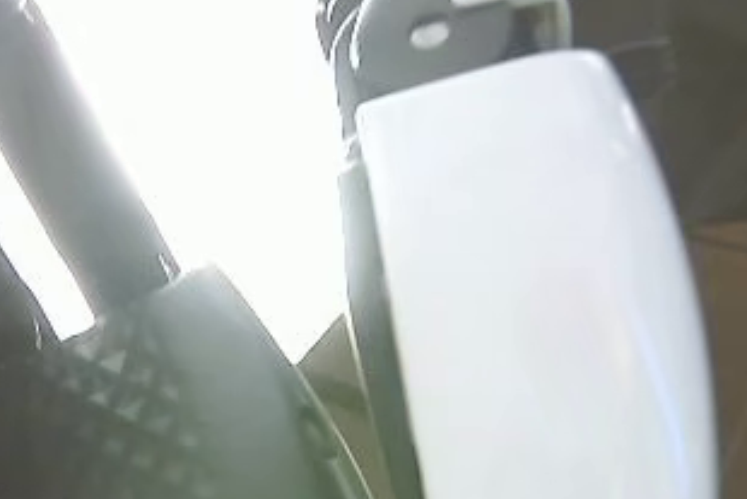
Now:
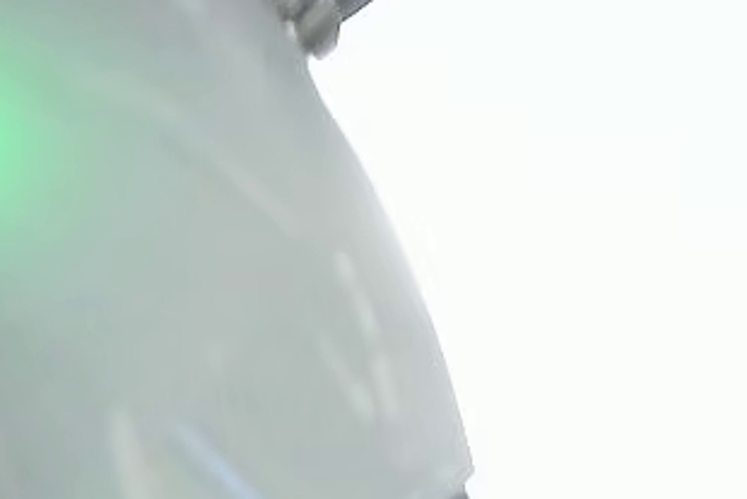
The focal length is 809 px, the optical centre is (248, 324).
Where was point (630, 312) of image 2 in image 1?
[127, 118]
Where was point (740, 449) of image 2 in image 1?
[288, 267]
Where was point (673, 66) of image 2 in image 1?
out of view
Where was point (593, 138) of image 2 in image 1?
out of view
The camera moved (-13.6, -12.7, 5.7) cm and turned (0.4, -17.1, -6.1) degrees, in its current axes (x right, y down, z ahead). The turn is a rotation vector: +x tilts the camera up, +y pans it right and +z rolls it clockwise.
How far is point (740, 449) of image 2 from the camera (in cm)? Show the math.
Match in image 1: (288, 267)
Lens distortion: too large to triangulate
Estimated depth ≈ 60.8 cm
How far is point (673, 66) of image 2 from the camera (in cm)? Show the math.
Match in image 1: out of view, so can't triangulate
Estimated depth ≈ 40.5 cm
